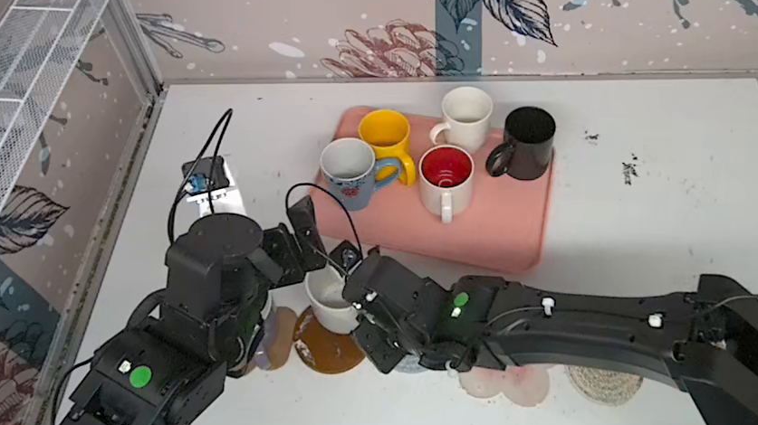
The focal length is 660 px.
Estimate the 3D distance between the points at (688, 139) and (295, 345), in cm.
73.7
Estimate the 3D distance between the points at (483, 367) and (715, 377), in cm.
22.7
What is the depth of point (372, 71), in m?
1.264
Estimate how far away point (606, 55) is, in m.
1.243
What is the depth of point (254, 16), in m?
1.171
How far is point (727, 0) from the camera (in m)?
1.156
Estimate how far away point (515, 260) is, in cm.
97.1
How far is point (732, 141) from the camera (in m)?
1.150
